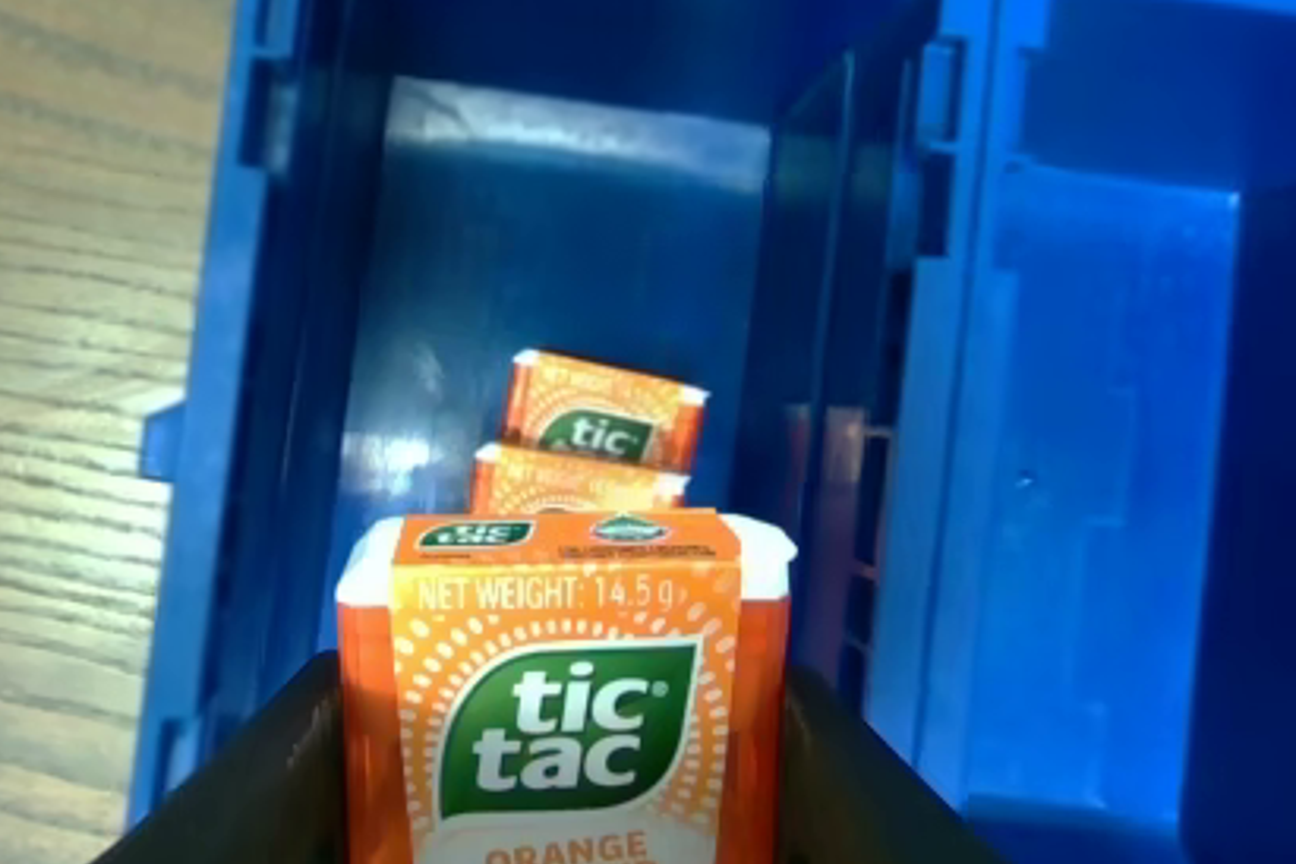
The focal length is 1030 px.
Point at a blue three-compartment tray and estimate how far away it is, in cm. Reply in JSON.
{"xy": [1080, 228], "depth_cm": 21.3}
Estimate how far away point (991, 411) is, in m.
0.13
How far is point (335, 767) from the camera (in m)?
0.09
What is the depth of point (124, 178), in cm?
21.4
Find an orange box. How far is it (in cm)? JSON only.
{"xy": [588, 408], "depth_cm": 17.9}
